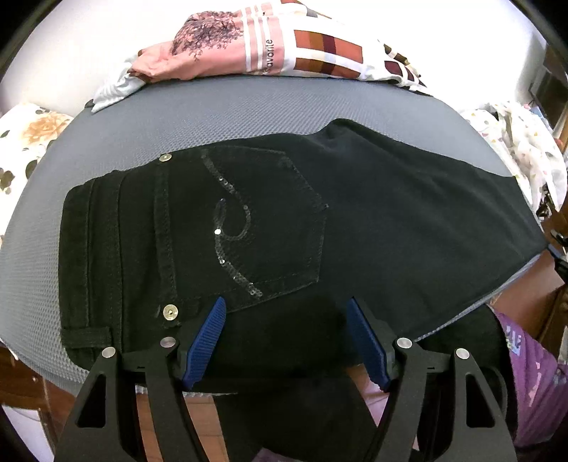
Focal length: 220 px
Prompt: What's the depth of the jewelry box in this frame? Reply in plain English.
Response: This image doesn't seem to have a jewelry box in it.

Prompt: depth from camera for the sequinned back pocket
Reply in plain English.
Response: Judging by eye, the sequinned back pocket is 146 mm from the camera.

